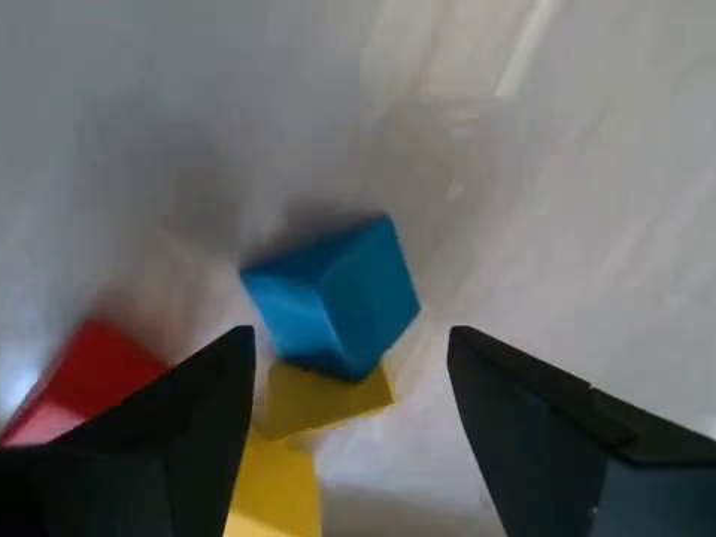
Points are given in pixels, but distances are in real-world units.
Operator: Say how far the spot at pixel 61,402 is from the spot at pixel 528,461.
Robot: 0.100 m
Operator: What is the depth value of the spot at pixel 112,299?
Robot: 0.126 m
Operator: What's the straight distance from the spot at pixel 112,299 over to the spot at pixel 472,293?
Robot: 0.099 m
